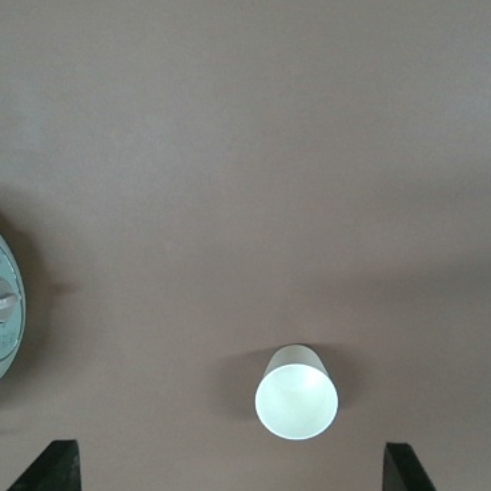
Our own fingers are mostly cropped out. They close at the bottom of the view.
the white cup at x=296, y=399 separation from fingertips (mm) = 321
